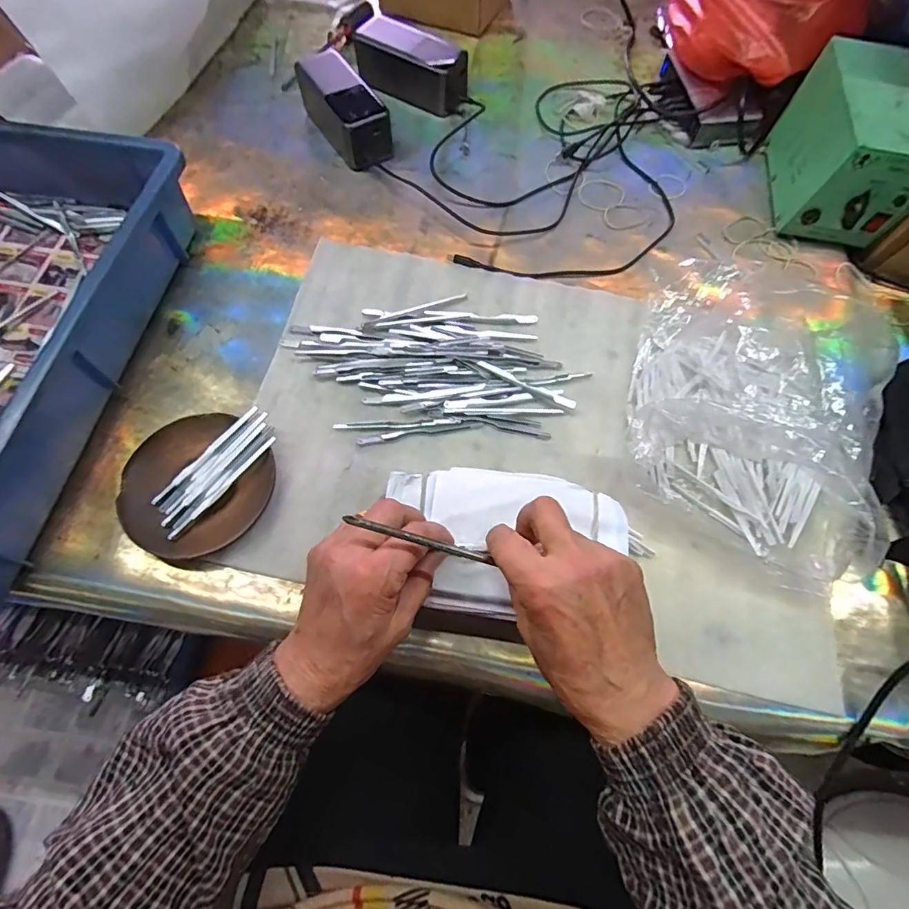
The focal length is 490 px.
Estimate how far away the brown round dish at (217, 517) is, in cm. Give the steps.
Opposite edges: (119, 486), (274, 486)
Real size ≈ 11.9 cm
Size in pixels = 274 − 119 = 155 px
Depth = focal length × real size ÷ size in pixels = 490 × 11.9 ÷ 155 = 37.6 cm
